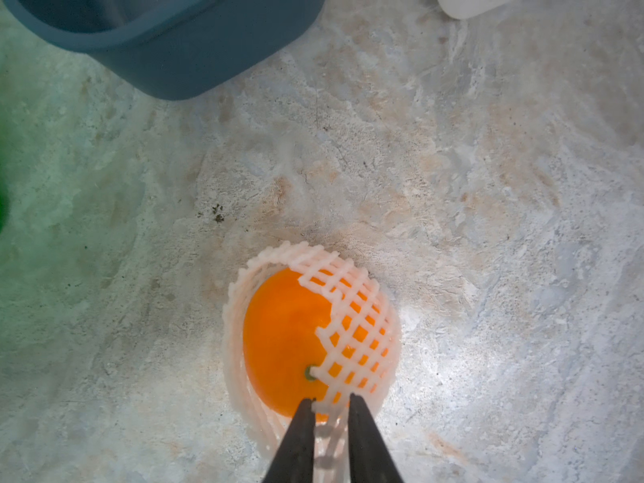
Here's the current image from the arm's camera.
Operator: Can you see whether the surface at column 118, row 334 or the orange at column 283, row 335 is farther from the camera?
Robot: the surface at column 118, row 334
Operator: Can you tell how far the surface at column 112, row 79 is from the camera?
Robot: about 0.181 m
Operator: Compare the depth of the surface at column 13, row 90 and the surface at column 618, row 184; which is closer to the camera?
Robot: the surface at column 618, row 184
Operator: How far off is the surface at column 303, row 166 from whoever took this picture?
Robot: about 0.170 m
